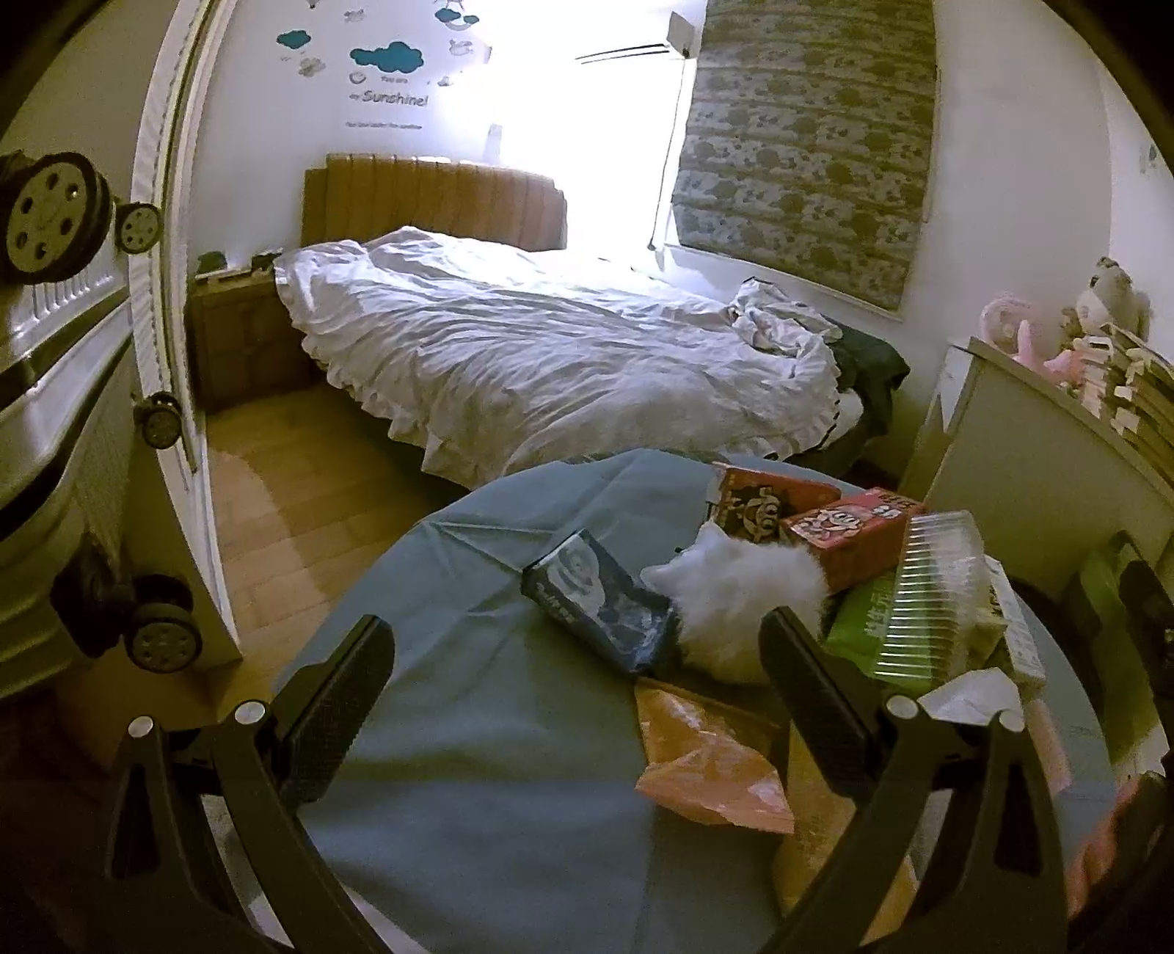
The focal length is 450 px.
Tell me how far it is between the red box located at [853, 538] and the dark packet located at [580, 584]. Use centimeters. About 14.6 cm
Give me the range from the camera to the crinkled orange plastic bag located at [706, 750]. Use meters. About 0.138 m
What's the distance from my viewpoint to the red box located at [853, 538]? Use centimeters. About 20.8 cm
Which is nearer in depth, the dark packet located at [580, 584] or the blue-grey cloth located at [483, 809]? The blue-grey cloth
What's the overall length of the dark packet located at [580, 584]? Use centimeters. About 7.3 cm
